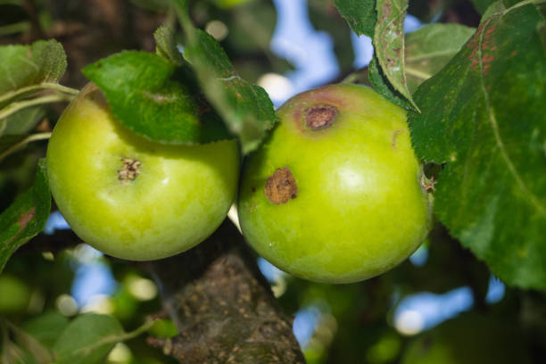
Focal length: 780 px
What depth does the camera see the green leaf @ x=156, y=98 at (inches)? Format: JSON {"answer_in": 9.8}
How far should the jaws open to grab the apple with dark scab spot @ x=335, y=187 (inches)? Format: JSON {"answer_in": 2.7}
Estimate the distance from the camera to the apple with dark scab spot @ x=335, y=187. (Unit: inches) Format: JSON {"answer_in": 10.3}
